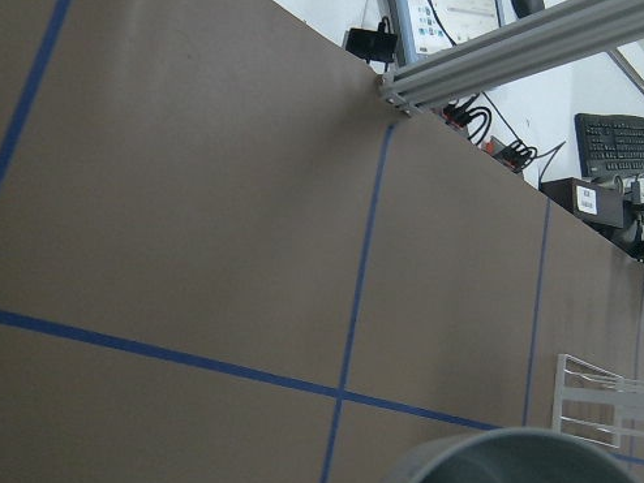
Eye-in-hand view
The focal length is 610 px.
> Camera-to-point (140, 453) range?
52.7 cm
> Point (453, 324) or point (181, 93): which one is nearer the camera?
point (181, 93)
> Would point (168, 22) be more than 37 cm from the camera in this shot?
yes
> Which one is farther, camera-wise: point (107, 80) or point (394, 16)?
point (394, 16)
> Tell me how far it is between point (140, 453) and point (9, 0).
39.0 cm
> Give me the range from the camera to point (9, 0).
49.2 cm
